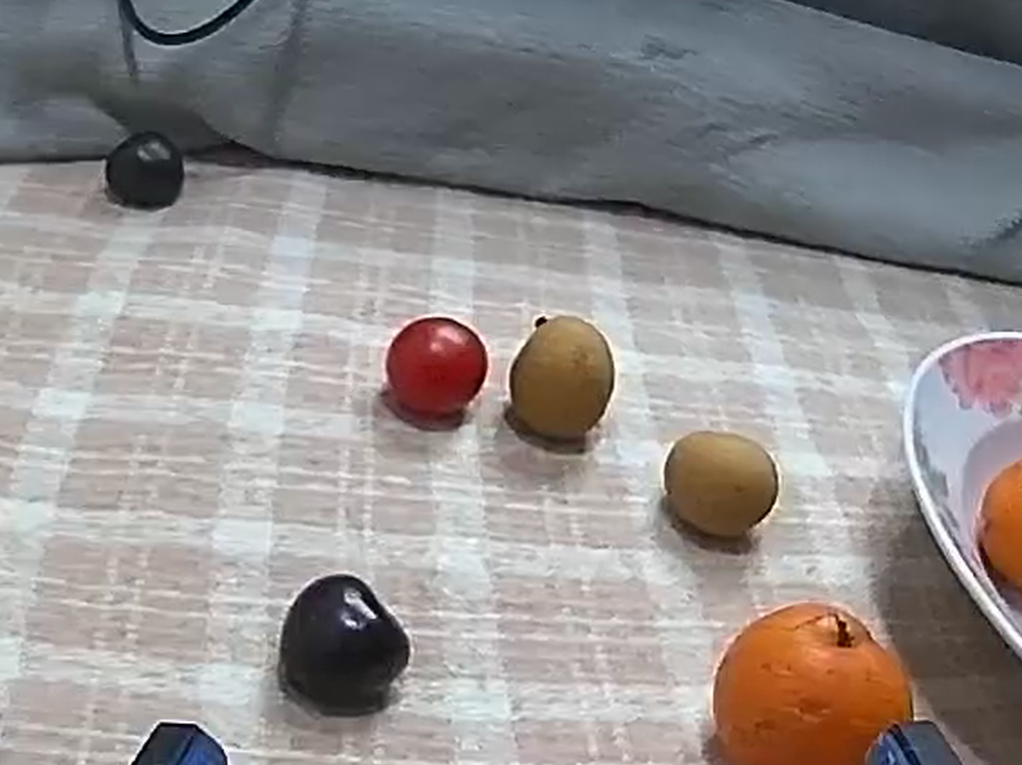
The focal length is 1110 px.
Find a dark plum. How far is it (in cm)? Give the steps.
Location: (343, 645)
Edges: (313, 708), (372, 589)
Apparent size = √((372 − 313)² + (708 − 589)²) = 133 px
Real size ≈ 2.6 cm
Depth = focal length × real size ÷ apparent size = 1110 × 2.6 ÷ 133 = 21.7 cm
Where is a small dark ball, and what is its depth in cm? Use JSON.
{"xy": [145, 172], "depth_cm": 31.4}
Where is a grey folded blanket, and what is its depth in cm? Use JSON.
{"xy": [569, 9], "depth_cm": 35.0}
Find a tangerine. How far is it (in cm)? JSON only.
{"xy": [808, 704], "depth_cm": 19.8}
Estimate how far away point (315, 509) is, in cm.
24.5
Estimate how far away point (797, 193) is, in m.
0.387
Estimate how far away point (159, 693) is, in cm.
19.8
